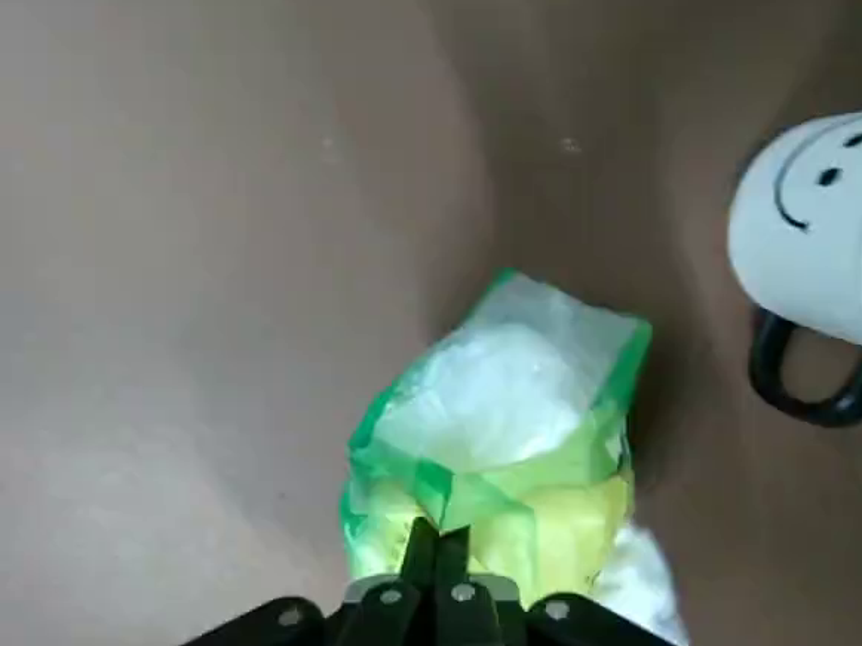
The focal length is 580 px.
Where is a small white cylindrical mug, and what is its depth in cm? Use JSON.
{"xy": [839, 223], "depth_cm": 18.4}
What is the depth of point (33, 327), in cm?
22.1
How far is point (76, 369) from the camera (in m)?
0.227
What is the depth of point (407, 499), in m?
0.145
